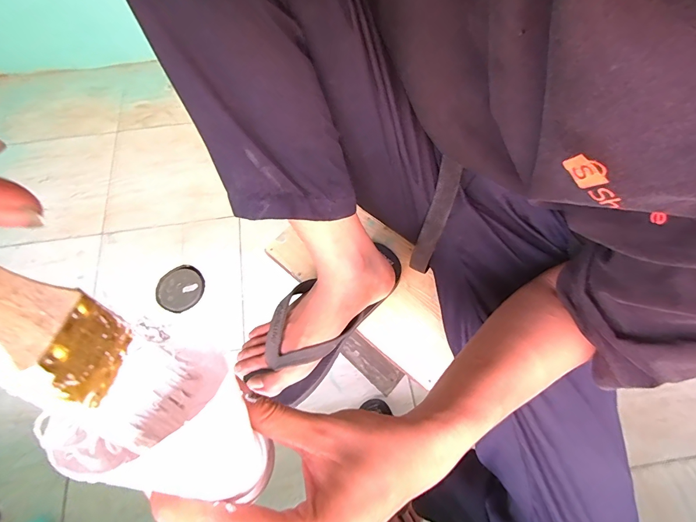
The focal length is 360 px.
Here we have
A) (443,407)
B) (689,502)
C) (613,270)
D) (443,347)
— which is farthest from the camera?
(689,502)

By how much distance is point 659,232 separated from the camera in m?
0.217

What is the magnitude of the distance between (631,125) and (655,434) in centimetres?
99.5

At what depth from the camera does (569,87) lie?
186 mm

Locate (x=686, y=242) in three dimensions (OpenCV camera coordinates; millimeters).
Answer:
(188, -10, 201)

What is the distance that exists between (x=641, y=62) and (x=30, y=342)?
0.252 meters

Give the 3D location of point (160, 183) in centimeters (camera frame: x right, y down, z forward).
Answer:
(-60.5, -25.0, 117.1)

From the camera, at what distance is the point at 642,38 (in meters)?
0.161

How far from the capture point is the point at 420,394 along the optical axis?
34.37 inches

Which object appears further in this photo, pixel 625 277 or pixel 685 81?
pixel 625 277

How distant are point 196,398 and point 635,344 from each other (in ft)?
0.958

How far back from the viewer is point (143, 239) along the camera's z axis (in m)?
1.070

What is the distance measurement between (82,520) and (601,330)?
3.484 feet

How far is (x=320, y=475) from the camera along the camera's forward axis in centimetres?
18.3

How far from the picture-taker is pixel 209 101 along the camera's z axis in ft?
0.910

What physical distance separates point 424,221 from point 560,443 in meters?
0.270

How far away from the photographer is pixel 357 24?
0.938ft

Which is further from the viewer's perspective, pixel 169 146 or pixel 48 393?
pixel 169 146

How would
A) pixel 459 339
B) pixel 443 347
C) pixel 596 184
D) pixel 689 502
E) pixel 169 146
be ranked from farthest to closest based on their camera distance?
pixel 169 146 → pixel 689 502 → pixel 443 347 → pixel 459 339 → pixel 596 184

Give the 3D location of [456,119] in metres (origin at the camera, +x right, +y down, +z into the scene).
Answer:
(0.096, -0.125, 0.321)

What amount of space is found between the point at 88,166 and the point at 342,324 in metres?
1.231

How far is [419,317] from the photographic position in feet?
1.683

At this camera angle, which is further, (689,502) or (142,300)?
(142,300)
